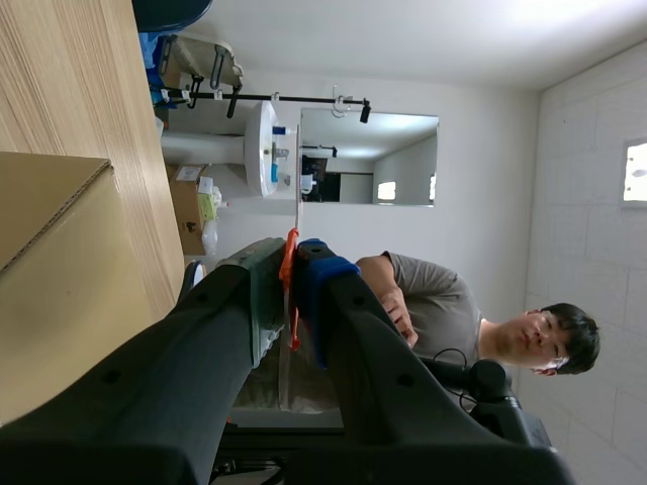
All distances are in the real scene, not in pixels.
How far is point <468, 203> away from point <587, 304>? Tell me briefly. About 89 centimeters apart.
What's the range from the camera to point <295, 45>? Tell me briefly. Close to 202 centimeters.
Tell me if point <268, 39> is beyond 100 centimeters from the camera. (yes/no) yes
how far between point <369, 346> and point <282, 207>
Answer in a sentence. The distance is about 235 centimeters.
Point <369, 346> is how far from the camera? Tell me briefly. 7 centimeters or so.
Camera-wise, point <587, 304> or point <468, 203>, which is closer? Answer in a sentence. I'd say point <587, 304>.
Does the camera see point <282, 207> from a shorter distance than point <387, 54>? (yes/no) no
